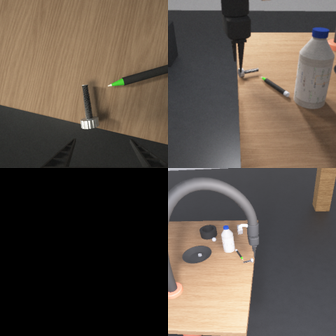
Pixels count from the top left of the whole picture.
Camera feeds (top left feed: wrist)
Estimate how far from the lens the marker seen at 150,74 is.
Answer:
17 cm.
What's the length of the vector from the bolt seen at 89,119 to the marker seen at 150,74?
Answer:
10 cm.
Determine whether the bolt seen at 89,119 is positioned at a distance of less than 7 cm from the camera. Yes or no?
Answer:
No.
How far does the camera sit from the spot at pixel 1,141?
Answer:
90 cm.
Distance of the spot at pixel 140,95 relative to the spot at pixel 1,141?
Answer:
98 cm.
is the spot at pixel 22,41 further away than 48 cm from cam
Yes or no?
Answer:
No.
